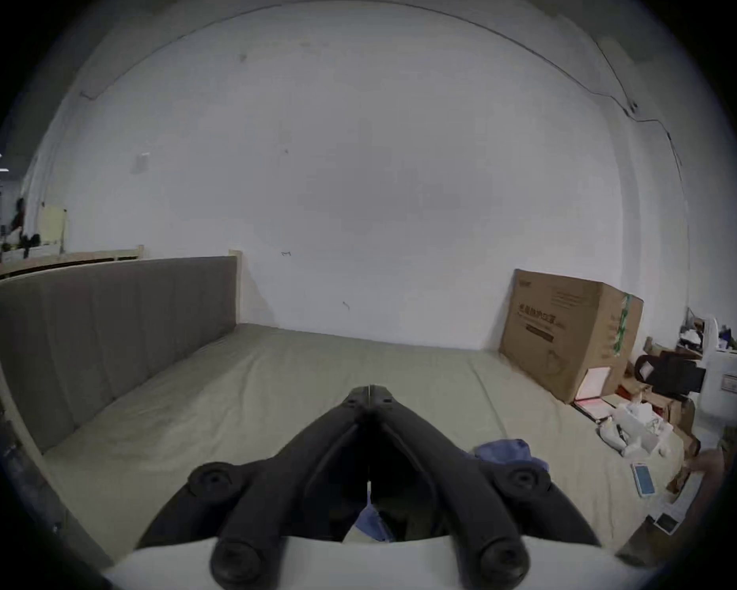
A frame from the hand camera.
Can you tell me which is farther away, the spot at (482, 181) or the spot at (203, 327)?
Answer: the spot at (482, 181)
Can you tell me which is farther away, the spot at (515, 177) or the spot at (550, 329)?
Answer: the spot at (515, 177)
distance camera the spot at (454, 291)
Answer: 1139 millimetres
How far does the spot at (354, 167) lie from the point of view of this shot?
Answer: 1013 millimetres
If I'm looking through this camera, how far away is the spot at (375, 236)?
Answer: 1078 millimetres
